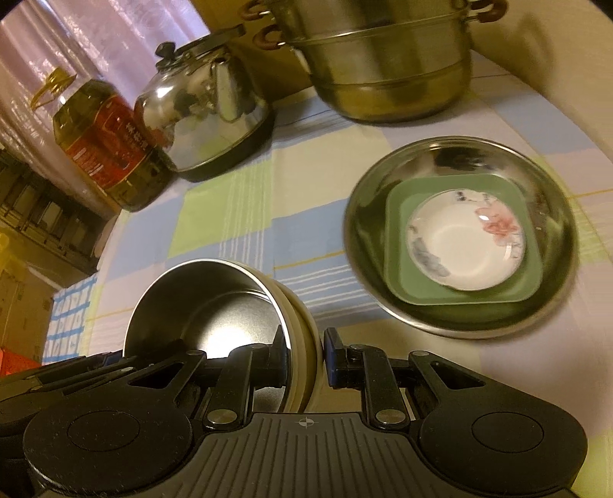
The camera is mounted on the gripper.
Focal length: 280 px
Operator: does the camera sit more than 20 inches from point (530, 148)
Robot: No
Operator: How much is the distance from point (281, 84) to point (393, 204)?
Robot: 16.0 inches
Operator: what depth is point (472, 341) at
Robot: 7.4 inches
Operator: Work out how far point (393, 204) is from the camera's viewpoint.
Robot: 10.9 inches
Operator: need distance point (292, 62) to point (530, 148)
Robot: 17.8 inches
Operator: How far off is point (91, 109) from whoever took this picture?
Robot: 13.9 inches
Operator: Is point (490, 280) more distant from the camera than 3.9 inches?
Robot: Yes
Operator: Tell me the distance from the viewpoint to point (281, 84).
Robot: 20.5 inches
